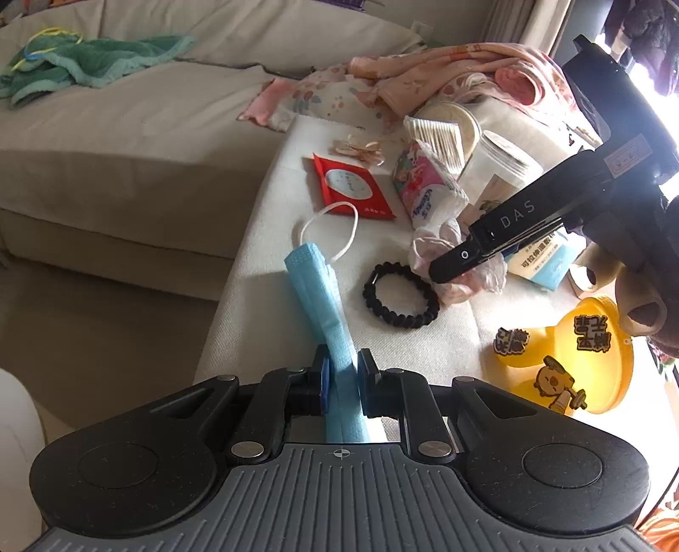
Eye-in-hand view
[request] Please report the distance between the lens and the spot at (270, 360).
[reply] Roughly 16.0 centimetres
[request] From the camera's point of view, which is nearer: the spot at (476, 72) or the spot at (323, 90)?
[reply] The spot at (476, 72)
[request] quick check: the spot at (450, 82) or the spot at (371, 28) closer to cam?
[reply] The spot at (450, 82)
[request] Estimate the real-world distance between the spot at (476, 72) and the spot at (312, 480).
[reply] Roughly 55.9 centimetres
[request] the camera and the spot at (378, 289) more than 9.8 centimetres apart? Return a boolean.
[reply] True
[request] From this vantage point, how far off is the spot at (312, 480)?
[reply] Roughly 5.2 centimetres
